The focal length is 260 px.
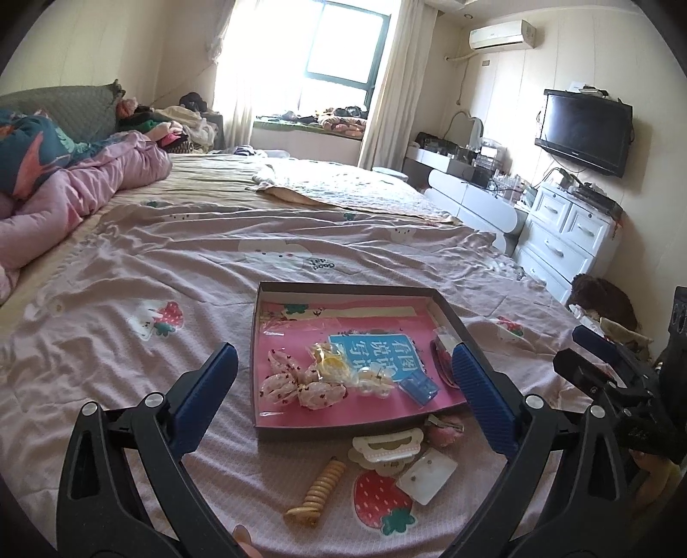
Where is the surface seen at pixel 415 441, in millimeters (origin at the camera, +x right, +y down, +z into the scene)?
(74, 169, 221)

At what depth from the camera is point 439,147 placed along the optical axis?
251.2 cm

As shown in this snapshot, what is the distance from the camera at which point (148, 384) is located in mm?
216

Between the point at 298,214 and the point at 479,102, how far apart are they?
2.572 m

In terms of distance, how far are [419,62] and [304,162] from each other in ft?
6.776

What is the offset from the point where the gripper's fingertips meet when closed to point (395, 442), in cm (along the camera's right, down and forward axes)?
(5.2, 13.1, 8.7)

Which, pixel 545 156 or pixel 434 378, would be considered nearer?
pixel 434 378

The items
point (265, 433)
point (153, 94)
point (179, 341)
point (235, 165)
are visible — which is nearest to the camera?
point (265, 433)

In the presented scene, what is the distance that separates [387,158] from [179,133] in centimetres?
209.3

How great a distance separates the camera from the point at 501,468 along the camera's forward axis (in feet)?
0.659

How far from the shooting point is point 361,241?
64.6cm

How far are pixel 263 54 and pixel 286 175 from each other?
85.41 inches

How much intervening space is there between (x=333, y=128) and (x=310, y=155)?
0.391m

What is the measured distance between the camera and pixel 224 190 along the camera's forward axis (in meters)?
0.846

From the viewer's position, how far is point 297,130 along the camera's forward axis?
2.507 metres

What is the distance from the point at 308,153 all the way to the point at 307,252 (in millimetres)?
2457

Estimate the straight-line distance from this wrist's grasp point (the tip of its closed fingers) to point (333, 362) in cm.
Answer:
16.9

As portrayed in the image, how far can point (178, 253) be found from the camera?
0.438 metres

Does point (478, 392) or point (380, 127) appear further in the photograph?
point (380, 127)

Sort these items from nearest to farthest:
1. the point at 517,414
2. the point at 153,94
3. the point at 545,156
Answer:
the point at 517,414 → the point at 545,156 → the point at 153,94

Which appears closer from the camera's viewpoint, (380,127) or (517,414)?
(517,414)

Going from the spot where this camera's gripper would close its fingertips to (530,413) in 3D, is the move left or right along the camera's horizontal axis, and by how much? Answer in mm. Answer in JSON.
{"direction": "right", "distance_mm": 57}

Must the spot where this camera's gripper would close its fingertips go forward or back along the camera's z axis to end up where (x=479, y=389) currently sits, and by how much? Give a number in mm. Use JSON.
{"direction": "back", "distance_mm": 48}

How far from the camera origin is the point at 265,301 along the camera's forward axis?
38.7 centimetres

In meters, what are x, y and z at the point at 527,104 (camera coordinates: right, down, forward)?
(1.536, -1.410, 1.457)

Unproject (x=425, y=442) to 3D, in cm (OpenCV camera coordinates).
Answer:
(9.0, 18.4, 23.5)

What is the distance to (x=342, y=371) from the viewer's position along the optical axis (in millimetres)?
276
